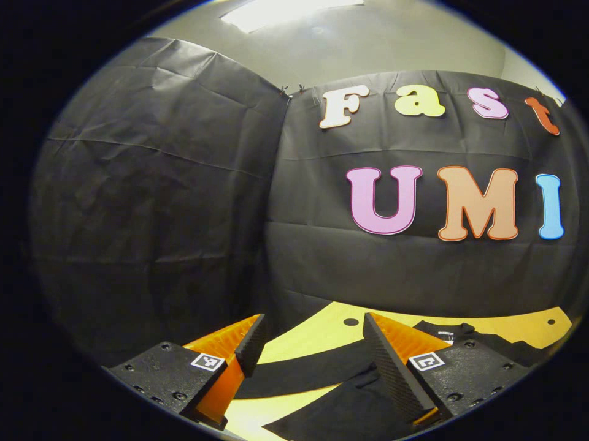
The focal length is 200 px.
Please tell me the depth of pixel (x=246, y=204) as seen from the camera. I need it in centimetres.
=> 83.8
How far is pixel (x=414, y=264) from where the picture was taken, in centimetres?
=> 56.9
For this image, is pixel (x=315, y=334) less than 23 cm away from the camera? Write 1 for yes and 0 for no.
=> 0
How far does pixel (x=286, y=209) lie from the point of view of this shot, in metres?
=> 0.927
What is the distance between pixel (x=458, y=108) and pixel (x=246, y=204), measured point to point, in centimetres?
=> 104.4
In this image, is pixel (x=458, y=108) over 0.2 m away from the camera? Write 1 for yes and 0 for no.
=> 1
